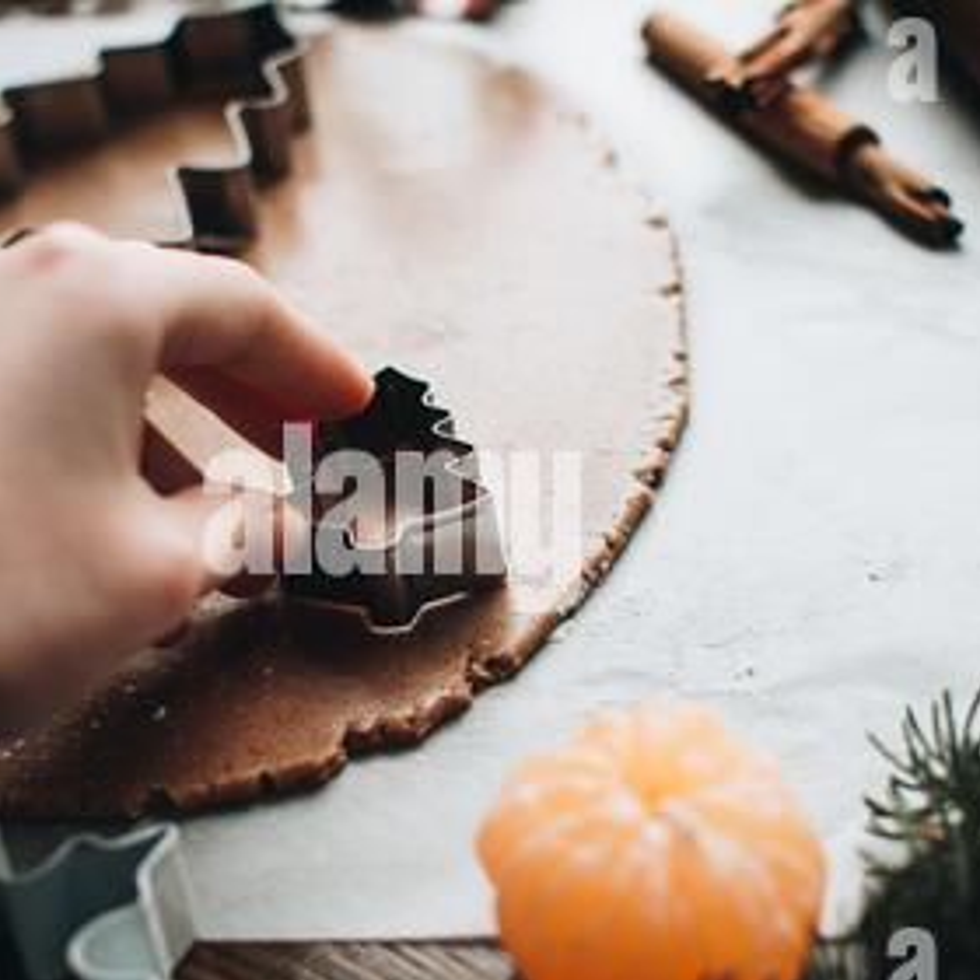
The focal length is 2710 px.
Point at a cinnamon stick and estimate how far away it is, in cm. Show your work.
Position in the image: (810, 134)
Endpoints: (645, 26), (960, 232)
Apparent span = √((960 - 645)² + (232 - 26)²) = 376 px
True span ≈ 8.3 cm
Distance from the camera = focal length · true span / apparent span = 2710 · 8.3 / 376 = 59.8 cm
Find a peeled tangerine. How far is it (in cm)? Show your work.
Position in the image: (652, 876)
Endpoints: (498, 803), (810, 946)
Apparent span = √((810 - 498)² + (946 - 803)²) = 343 px
True span ≈ 5.1 cm
Distance from the camera = focal length · true span / apparent span = 2710 · 5.1 / 343 = 40.3 cm
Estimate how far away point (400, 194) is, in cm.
61.0
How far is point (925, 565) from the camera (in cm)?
50.2
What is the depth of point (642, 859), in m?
0.397
